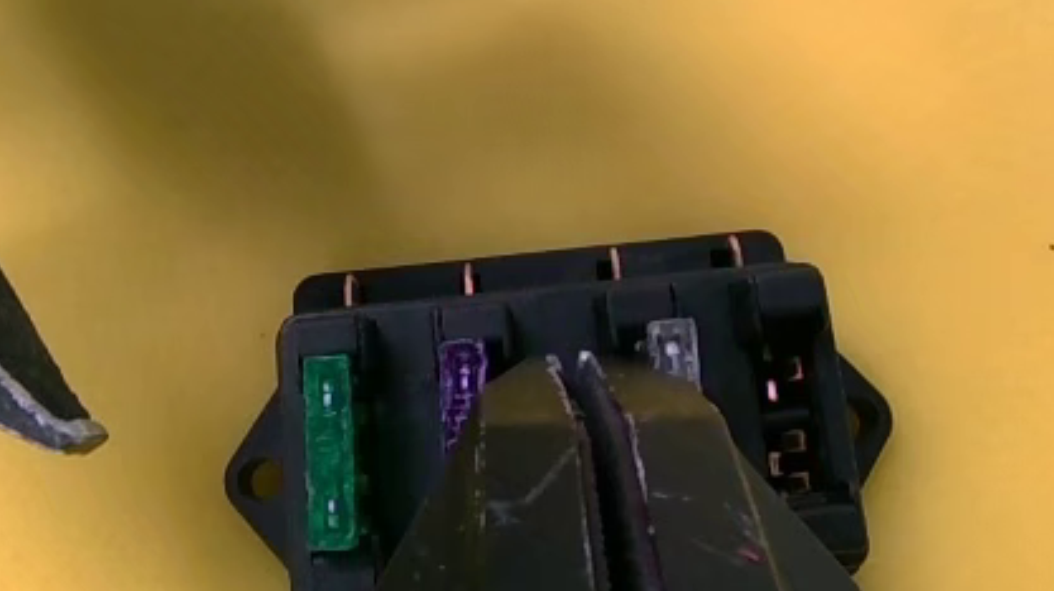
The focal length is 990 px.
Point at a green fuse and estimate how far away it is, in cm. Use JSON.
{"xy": [329, 412], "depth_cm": 11.2}
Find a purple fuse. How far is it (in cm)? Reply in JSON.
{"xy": [461, 352], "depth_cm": 11.6}
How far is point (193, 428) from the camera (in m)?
0.126
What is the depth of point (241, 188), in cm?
13.8
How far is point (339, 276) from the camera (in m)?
0.128
